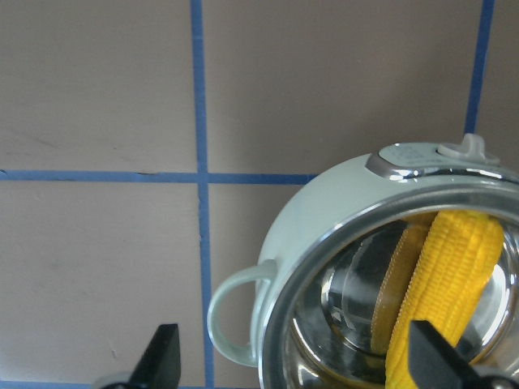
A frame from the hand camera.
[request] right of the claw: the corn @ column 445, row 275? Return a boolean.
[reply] true
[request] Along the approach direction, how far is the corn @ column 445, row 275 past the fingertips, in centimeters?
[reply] 10.3 cm forward.
